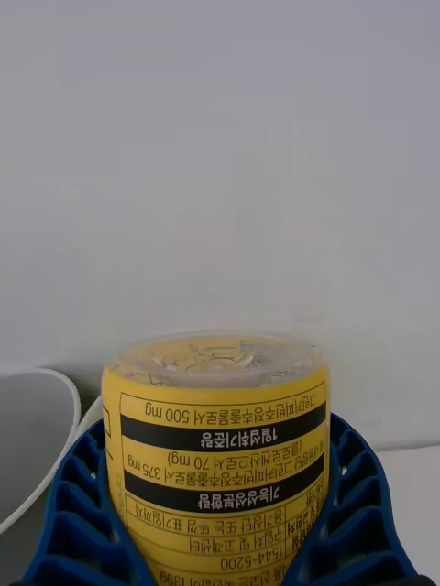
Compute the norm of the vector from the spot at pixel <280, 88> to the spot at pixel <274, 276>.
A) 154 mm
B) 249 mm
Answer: A
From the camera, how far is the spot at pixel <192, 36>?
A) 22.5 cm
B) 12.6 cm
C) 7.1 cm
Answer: A
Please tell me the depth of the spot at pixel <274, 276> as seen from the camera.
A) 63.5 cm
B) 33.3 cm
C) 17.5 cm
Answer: B
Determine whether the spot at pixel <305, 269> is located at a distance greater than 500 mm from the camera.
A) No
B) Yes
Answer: A
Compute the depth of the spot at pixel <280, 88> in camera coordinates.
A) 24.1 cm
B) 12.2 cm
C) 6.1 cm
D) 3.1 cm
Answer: A
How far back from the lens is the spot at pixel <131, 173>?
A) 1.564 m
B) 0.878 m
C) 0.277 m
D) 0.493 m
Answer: C
